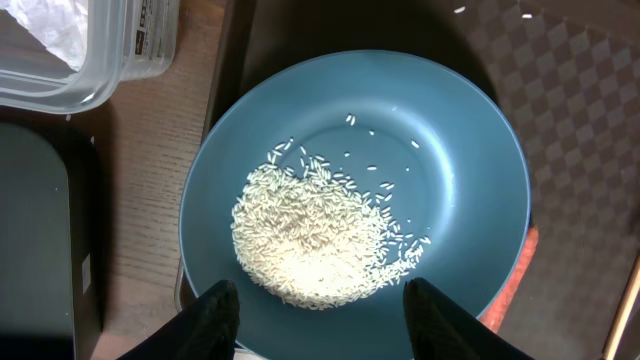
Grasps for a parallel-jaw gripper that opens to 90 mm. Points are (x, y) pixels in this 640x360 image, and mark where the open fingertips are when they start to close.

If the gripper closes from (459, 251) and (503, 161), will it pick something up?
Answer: No

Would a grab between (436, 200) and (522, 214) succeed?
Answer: Yes

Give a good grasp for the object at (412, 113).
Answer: [[345, 108], [357, 28]]

